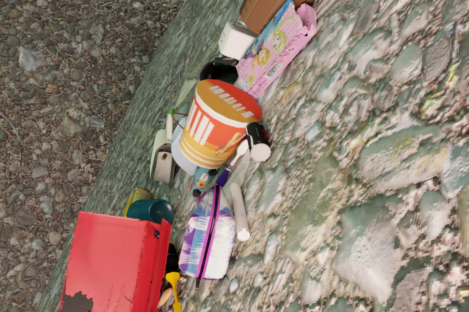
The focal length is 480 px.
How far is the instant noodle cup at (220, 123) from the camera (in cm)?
85.3
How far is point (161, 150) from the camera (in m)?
1.158
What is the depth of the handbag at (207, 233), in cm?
72.8
